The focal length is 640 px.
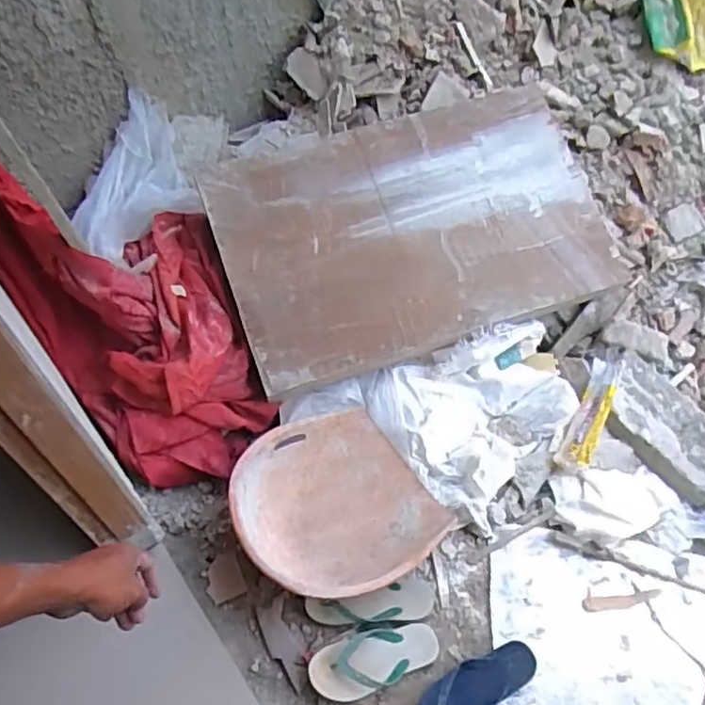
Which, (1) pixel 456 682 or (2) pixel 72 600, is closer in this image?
(2) pixel 72 600

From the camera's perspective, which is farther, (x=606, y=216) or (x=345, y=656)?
(x=606, y=216)

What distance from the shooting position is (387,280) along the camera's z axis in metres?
1.559

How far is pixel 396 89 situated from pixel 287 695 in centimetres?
152.6

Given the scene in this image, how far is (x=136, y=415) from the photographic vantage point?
1.444 m

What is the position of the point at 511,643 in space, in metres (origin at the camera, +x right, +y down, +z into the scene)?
(0.310, 0.568, 1.249)

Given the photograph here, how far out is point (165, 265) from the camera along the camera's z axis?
61.35 inches

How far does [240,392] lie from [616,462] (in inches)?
35.78

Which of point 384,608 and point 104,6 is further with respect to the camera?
point 104,6

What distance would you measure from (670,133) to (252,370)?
4.418 ft

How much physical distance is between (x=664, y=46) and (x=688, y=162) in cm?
32.0

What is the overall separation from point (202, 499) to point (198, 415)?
0.190 m

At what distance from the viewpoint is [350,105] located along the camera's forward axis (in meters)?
1.754

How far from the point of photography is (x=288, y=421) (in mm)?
1490

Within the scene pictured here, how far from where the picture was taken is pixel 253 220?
155.9 cm

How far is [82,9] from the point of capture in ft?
4.882

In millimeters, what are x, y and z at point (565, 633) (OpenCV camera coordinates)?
(428, 566, 1285)

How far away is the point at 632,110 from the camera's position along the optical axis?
1.777 meters

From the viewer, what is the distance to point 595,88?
1816 millimetres

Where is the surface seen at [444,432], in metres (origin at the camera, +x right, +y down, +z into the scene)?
(0.223, 0.193, 1.550)

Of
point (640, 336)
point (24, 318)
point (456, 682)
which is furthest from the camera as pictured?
point (640, 336)

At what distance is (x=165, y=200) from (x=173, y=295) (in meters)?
0.318

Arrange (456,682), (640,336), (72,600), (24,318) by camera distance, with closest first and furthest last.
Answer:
(72,600) < (456,682) < (24,318) < (640,336)
